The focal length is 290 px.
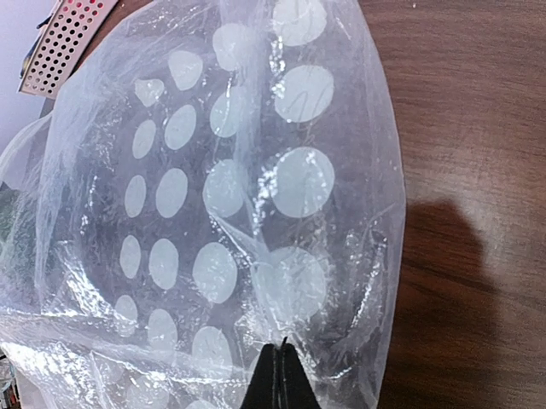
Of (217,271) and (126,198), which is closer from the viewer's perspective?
(217,271)

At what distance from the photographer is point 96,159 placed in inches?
8.31

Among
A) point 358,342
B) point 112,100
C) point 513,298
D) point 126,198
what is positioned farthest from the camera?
point 112,100

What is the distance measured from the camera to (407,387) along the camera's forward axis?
8.2 centimetres

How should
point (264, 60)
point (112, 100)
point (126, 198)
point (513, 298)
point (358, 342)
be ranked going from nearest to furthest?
point (513, 298) → point (358, 342) → point (264, 60) → point (126, 198) → point (112, 100)

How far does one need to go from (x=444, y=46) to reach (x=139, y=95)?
0.200 m

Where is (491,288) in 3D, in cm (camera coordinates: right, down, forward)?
(7.1, 2.8, 7.5)

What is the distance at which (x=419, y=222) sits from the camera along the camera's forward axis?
0.301 feet

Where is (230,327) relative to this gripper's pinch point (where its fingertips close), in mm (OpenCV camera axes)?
(-23, 3, 31)

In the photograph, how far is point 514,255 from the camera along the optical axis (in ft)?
0.237

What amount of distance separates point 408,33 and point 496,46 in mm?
39

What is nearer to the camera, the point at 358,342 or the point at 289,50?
the point at 358,342

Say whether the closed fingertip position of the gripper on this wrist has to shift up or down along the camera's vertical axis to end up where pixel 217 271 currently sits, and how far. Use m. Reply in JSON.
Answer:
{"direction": "up", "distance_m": 0.022}

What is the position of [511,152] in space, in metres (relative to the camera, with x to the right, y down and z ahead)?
(0.081, -0.017, 0.076)

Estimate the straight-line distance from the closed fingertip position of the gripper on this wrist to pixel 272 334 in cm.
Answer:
1.9

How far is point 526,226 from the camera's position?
2.79 inches

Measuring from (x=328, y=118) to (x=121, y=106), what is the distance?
178mm

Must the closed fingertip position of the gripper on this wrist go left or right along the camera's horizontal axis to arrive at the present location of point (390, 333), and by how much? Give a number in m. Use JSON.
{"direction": "right", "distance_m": 0.038}

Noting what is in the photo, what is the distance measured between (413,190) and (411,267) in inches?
1.05

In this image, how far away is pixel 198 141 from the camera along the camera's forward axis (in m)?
0.151

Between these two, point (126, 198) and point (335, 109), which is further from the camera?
point (126, 198)

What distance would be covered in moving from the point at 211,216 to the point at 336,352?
0.276ft

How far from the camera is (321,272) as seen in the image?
10.7 cm

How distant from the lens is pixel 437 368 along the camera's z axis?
79 millimetres

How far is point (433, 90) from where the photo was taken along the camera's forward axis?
94 mm

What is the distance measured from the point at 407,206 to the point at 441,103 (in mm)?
42

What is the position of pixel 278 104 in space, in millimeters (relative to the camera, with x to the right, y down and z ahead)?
(1, -45, 128)
